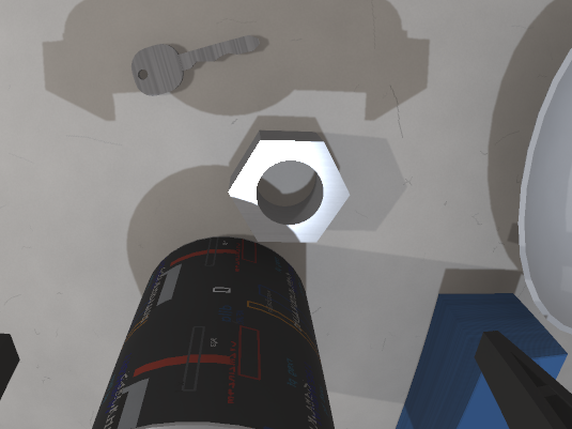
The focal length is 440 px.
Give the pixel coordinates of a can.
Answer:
[217, 377]

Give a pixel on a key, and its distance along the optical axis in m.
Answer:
(174, 64), 0.155 m

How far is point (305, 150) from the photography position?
0.505 feet

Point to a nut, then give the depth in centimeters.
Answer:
(300,214), 17.0 centimeters

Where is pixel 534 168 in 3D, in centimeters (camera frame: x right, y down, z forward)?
(10.6, -2.0, 16.8)

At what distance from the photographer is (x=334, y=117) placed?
0.560ft

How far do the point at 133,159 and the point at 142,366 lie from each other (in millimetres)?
91

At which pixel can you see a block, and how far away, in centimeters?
[458,396], 17.1 centimeters

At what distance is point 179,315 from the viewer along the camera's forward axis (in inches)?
5.02

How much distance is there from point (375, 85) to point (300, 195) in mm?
54

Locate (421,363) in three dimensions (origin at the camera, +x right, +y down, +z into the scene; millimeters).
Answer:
(72, 77, 214)

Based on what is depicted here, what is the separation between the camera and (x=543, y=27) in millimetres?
162

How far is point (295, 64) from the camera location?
0.162m

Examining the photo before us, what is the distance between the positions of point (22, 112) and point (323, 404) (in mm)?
160

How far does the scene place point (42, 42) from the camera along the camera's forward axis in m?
0.149

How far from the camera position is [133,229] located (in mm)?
181

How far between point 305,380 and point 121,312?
0.376 feet

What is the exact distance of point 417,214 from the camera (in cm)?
18.8
